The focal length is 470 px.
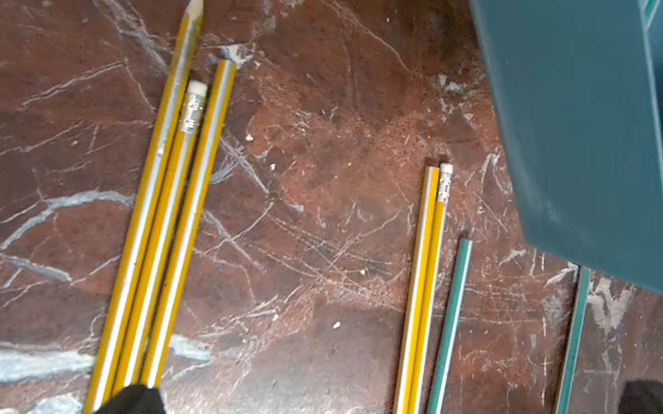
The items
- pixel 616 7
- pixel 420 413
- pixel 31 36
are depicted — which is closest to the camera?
pixel 616 7

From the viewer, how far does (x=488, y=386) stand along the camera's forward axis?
27.7cm

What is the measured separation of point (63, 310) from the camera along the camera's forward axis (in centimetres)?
18.9

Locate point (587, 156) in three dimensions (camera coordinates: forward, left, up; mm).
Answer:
(133, -77, 14)

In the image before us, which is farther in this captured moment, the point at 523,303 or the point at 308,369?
the point at 523,303

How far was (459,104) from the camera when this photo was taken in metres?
0.249

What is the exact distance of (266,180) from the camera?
212 millimetres

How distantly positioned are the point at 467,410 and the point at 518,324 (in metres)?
0.054

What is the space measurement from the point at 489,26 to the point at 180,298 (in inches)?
6.04

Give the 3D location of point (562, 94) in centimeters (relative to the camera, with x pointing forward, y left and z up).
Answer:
(13.1, -6.9, 3.1)

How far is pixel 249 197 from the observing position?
0.210 metres

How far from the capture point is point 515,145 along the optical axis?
0.158 metres

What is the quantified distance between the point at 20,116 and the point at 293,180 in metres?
0.100

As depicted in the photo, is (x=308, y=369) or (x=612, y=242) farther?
(x=308, y=369)

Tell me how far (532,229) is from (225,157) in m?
0.126

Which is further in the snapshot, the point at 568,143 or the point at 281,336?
the point at 281,336

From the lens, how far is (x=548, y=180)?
0.494 feet

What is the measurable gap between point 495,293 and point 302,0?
18.4 cm

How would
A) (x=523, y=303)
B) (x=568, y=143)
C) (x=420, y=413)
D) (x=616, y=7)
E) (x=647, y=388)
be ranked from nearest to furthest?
(x=647, y=388) < (x=616, y=7) < (x=568, y=143) < (x=420, y=413) < (x=523, y=303)

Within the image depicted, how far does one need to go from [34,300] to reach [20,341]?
0.044 feet

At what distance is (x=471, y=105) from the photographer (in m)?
0.252

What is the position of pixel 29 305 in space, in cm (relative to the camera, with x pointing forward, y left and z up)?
(18.5, 10.2, -3.0)

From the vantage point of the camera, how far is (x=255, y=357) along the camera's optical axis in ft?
0.721
